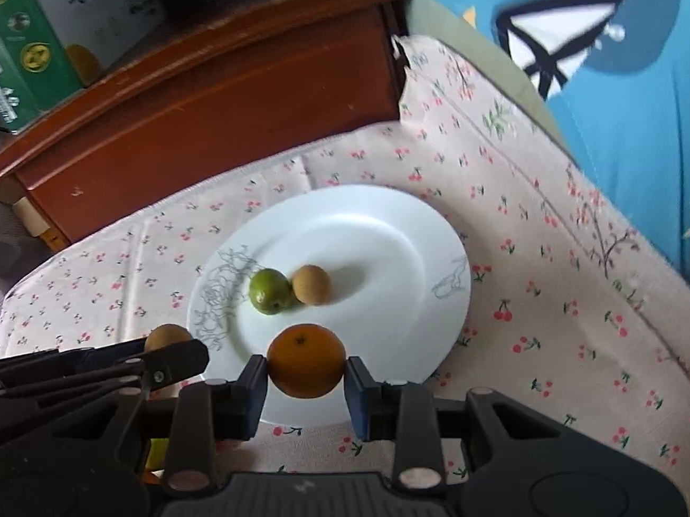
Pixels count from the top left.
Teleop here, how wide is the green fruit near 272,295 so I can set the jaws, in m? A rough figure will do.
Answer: 0.03 m wide.
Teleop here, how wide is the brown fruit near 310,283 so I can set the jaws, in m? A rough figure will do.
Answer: 0.03 m wide.
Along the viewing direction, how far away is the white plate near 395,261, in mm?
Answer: Estimated at 276 mm.
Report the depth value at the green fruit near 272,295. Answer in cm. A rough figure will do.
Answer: That's 26 cm.
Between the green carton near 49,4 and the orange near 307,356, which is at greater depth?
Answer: the green carton
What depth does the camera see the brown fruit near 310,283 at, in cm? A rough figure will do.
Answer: Close to 26 cm.
